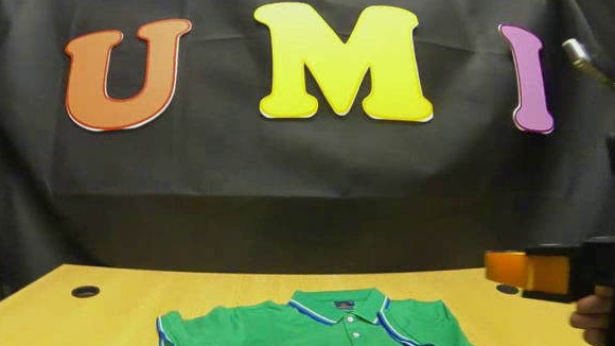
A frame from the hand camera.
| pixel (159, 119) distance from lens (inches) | 24.4 |
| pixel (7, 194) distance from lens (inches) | 22.4 |
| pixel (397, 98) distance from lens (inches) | 25.6 |
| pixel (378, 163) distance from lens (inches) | 25.1 |
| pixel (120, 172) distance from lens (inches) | 23.6 |
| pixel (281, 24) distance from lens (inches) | 25.4 |
